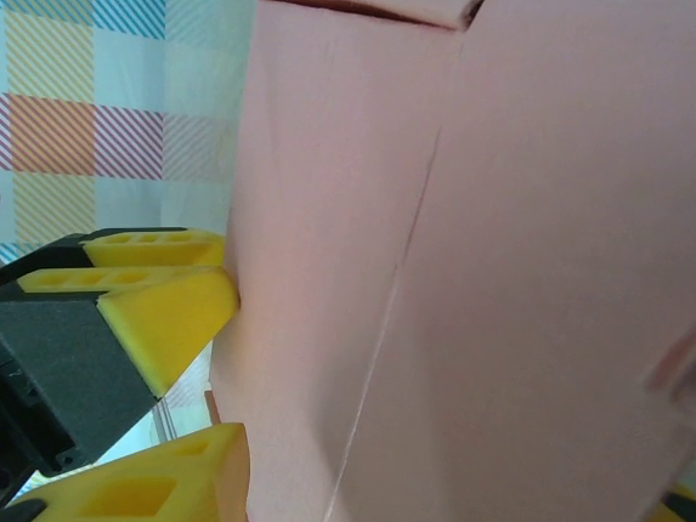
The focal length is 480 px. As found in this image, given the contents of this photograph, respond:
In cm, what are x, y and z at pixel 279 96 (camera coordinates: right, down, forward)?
(-1.7, -4.1, 11.9)

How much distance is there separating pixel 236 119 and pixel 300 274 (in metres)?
0.212

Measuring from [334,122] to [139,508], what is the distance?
76mm

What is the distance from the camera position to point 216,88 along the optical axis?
1.096 ft

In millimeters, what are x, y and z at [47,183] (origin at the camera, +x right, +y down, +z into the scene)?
(-364, -94, 568)

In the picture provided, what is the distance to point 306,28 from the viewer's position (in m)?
0.105

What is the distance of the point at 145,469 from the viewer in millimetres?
71

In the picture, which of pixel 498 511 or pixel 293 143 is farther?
pixel 293 143

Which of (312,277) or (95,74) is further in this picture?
(95,74)

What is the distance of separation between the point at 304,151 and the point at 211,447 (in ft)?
0.211

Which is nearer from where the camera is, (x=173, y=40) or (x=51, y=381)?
(x=51, y=381)

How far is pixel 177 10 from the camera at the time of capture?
463mm

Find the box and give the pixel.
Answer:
(501, 279)

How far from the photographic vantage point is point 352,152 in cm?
9.0

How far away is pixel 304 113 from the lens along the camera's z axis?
107 mm

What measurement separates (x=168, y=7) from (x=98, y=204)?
0.828ft

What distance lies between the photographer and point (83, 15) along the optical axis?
1.790 ft

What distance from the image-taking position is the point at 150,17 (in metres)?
0.578
